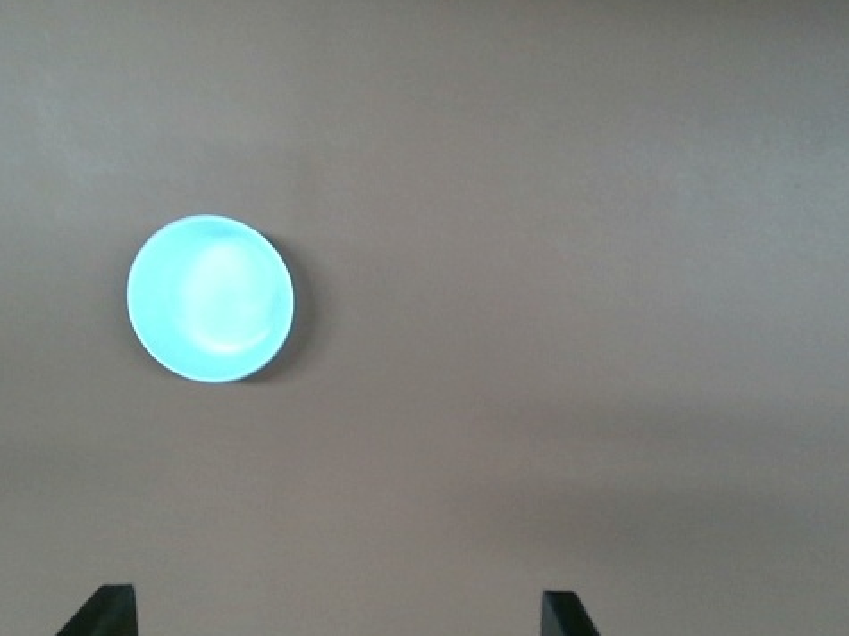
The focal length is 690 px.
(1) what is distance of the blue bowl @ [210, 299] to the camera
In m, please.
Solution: Approximately 0.537 m
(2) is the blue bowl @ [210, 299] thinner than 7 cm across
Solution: No
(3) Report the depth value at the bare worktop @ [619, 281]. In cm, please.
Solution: Approximately 54.0 cm
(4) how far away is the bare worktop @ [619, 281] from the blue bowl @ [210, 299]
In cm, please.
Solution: Approximately 31.9 cm
